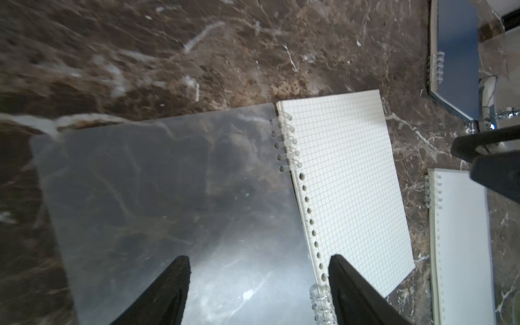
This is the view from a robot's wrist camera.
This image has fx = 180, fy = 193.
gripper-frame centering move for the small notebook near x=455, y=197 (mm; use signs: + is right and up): (298, -81)
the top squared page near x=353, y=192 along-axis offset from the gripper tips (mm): 95
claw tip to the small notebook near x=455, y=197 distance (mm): 347
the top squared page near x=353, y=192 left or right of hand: right
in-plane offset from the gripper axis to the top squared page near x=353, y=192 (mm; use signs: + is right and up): (99, -26)
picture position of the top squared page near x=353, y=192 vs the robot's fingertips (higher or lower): higher
